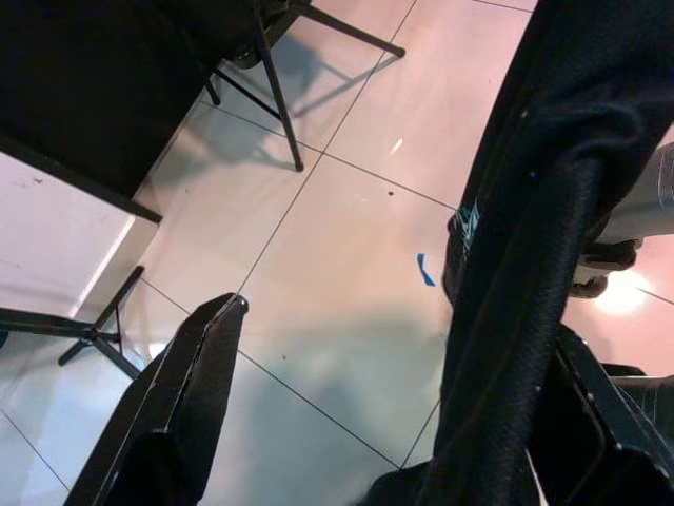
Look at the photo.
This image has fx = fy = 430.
So how far away from us is the point at x=429, y=192 in this picture?
about 103.5cm
I'd like the distance from the camera to the point at x=277, y=265.
about 106.5cm
Which object lies further away from the lens, the point at x=286, y=164 or the point at x=8, y=316?
the point at x=286, y=164
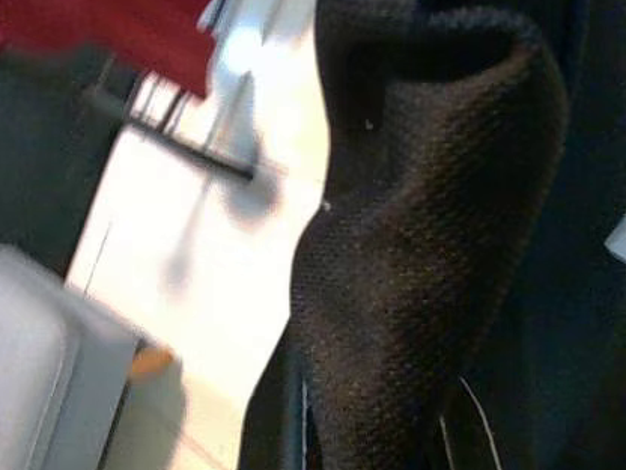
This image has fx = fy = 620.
So how far away from us is the point at x=456, y=365 in this picture?
about 6.3cm
I'd like the distance from the camera to the point at x=14, y=430.
about 92.6cm
